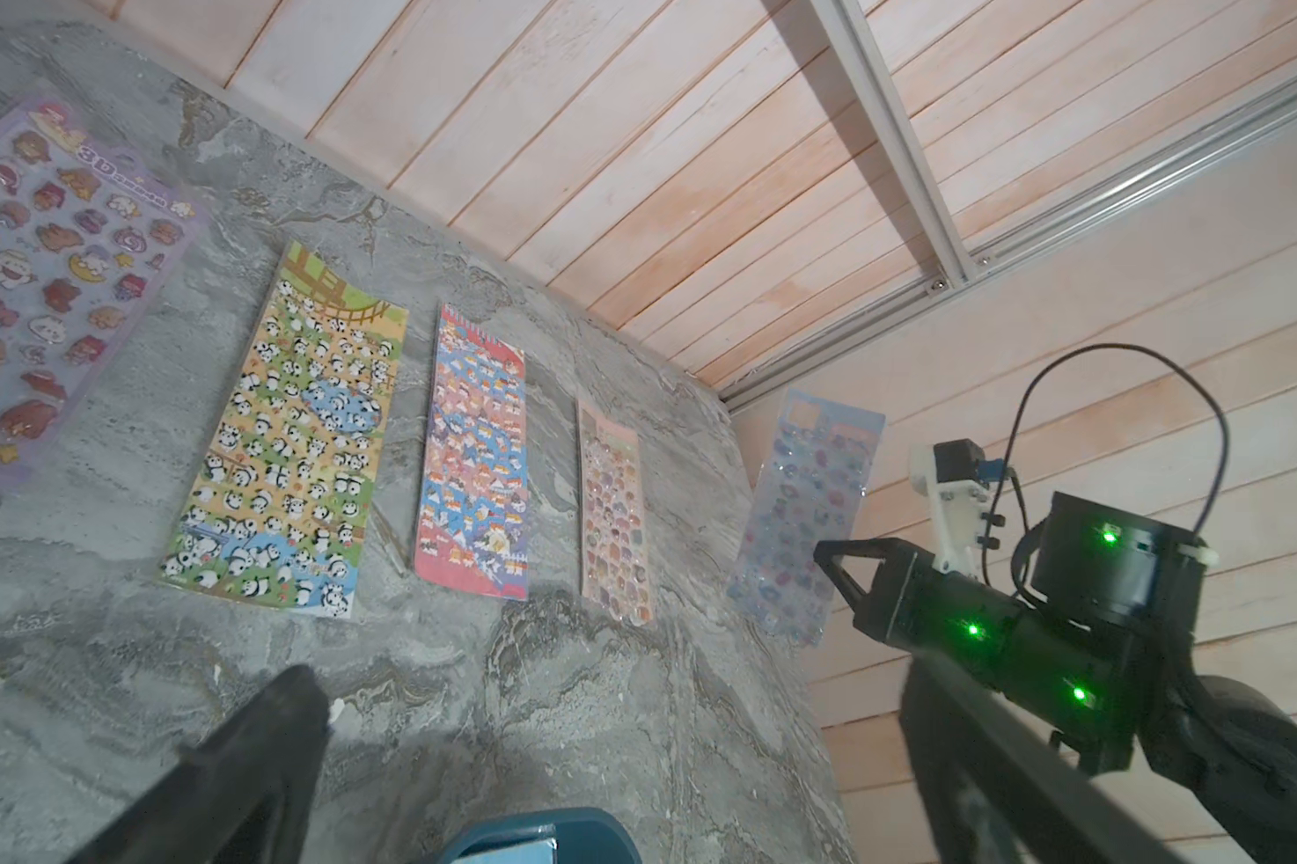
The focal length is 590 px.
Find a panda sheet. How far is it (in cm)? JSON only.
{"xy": [269, 539], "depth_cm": 31.8}
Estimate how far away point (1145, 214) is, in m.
0.712
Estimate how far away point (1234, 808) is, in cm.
27.5
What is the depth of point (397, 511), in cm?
38.7
